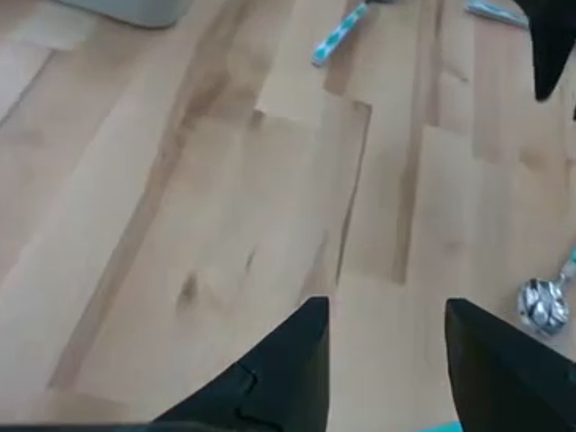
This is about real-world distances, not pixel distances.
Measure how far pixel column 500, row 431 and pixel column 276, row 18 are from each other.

43.1 cm

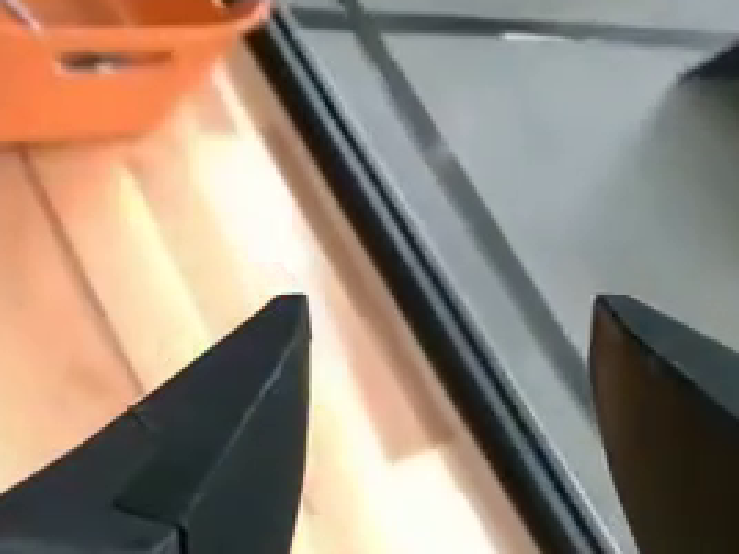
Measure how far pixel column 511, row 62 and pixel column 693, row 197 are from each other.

60.6 cm

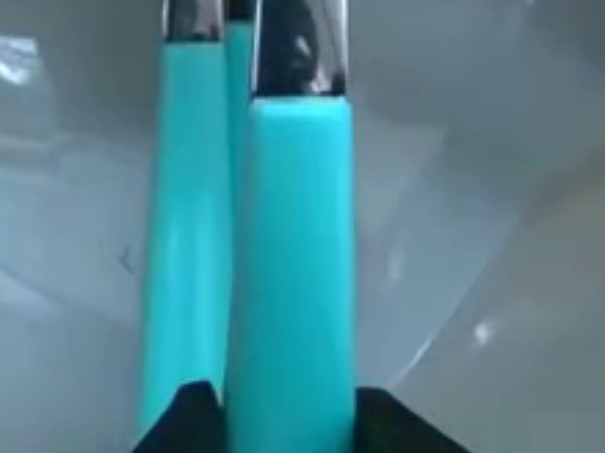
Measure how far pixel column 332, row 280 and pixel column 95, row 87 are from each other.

7.9 cm

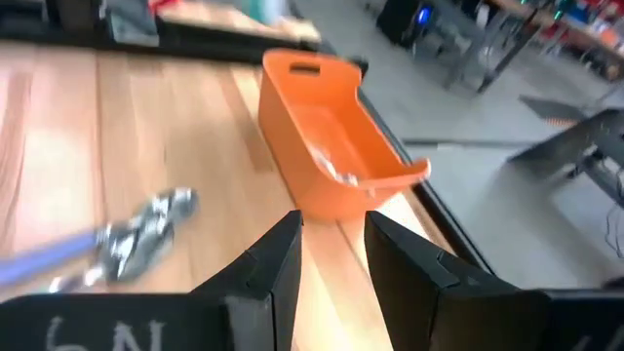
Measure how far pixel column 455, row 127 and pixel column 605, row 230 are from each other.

132.5 cm

